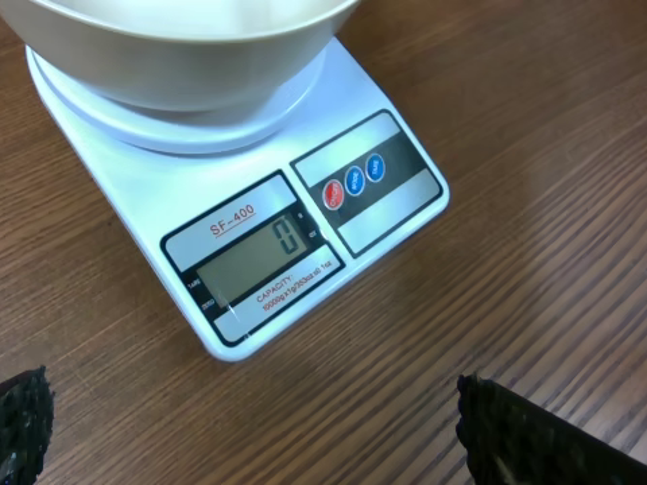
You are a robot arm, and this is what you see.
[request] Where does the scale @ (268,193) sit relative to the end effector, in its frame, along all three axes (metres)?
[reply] 0.002 m right / 0.003 m up / 0.124 m forward
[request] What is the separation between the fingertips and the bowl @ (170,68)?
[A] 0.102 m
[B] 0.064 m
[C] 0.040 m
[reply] [A]
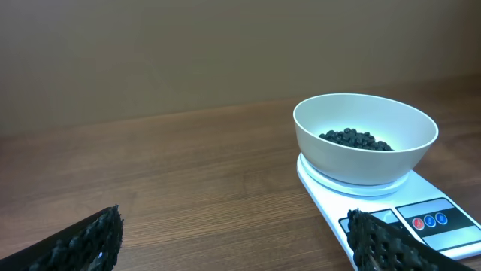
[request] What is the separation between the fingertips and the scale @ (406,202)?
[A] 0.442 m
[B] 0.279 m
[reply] [B]
